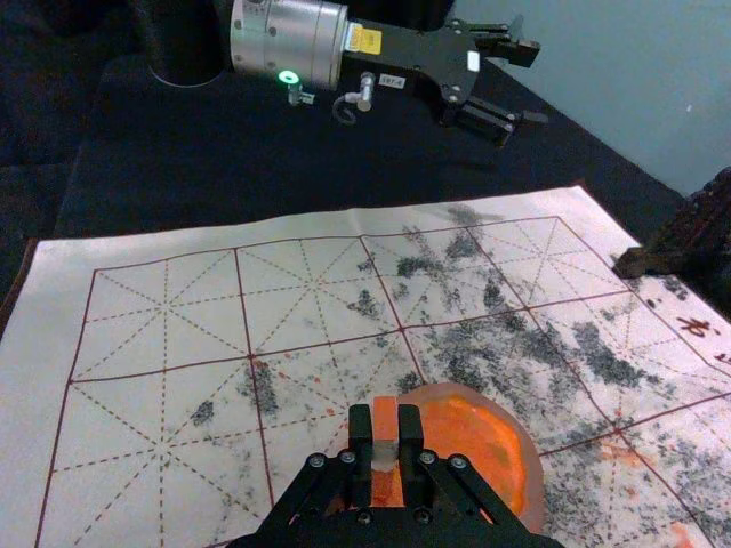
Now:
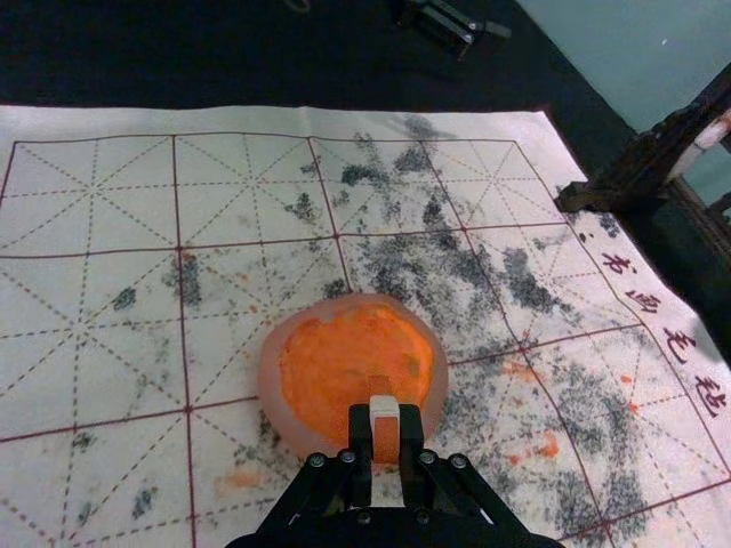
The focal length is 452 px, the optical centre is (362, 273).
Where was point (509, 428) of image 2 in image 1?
[629, 524]
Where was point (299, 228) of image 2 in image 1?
[364, 325]
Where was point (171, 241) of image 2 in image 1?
[243, 350]
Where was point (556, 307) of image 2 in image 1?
[643, 380]
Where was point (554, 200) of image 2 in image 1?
[612, 269]
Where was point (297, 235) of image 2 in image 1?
[363, 332]
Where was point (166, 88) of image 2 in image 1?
[224, 207]
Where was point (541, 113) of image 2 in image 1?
[578, 187]
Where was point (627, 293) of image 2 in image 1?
[717, 357]
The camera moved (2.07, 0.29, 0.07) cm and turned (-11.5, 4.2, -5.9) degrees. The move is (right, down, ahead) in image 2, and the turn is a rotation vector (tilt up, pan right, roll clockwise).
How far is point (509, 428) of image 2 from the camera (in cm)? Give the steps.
In image 1: (629, 524)
Lens distortion: small
Corrected for the turn = (629, 524) rotated by (11.5, -4.2, 5.9) degrees = (546, 430)
Parallax in x = 546 - 509 = 37 px
Pixels from centre = 546 - 362 = 184 px
Depth = (focal length * move right - pixels from centre * move ahead) / parallax = (452 * 2.07 - 184 * 0.07) / 37 = (935.64 - 12.88) / 37 = 922.76 / 37 = 24.9 cm
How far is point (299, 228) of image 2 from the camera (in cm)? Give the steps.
In image 1: (364, 325)
Lens distortion: small
Corrected for the turn = (364, 325) rotated by (11.5, -4.2, 5.9) degrees = (330, 232)
Parallax in x = 330 - 299 = 31 px
Pixels from centre = 330 - 362 = -32 px
Depth = (focal length * move right - pixels from centre * move ahead) / parallax = (452 * 2.07 - (-32) * 0.07) / 31 = (935.64 - (-2.24)) / 31 = 937.88 / 31 = 30.3 cm
